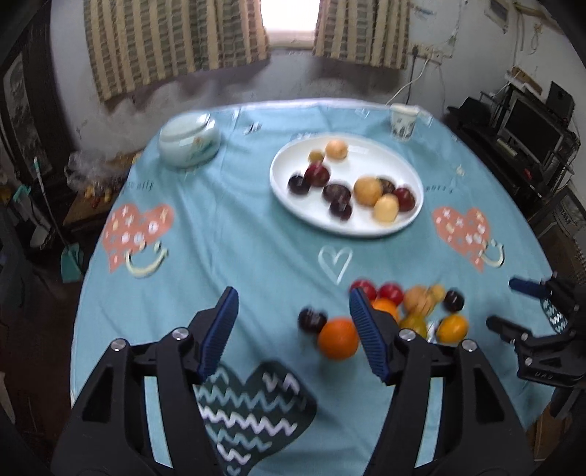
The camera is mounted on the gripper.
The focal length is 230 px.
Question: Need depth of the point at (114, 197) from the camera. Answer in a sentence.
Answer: The camera is separated from the point at (114, 197) by 29.8 in.

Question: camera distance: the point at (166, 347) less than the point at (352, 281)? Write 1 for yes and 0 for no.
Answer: 1

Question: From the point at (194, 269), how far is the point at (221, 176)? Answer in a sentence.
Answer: From the point at (194, 269) to the point at (221, 176) it is 7.3 in.

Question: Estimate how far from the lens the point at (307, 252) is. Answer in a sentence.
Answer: The picture puts the point at (307, 252) at a depth of 11.4 in.

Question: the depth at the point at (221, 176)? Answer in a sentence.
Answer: The camera sees the point at (221, 176) at a depth of 15.0 in.

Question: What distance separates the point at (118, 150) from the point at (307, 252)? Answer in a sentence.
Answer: The straight-line distance between the point at (118, 150) and the point at (307, 252) is 53.8 in.

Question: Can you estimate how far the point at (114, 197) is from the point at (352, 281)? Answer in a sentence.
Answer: The vector from the point at (352, 281) to the point at (114, 197) has a length of 39.9 in.

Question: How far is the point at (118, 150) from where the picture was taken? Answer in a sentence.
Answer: The range from the camera to the point at (118, 150) is 38.6 in.

